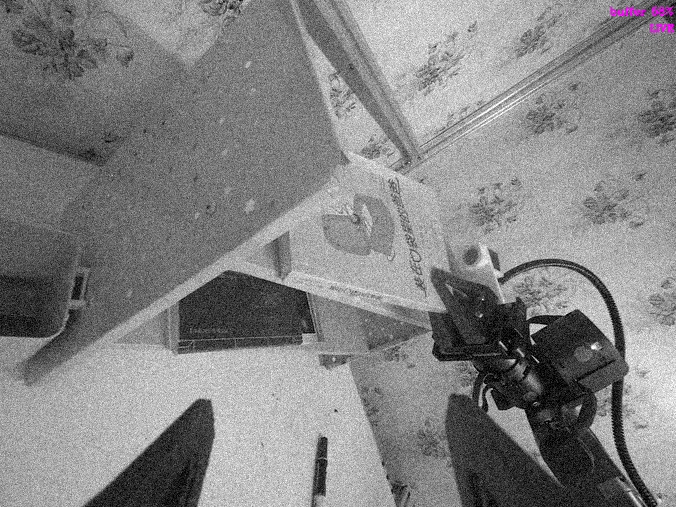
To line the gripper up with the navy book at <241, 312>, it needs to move 4 inches left.
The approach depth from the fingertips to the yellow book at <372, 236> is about 7 inches.
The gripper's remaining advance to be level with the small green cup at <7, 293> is 7 inches.
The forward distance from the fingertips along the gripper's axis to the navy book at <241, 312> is 8 inches.
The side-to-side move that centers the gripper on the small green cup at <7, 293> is 12 inches left.
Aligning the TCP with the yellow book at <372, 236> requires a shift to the right.
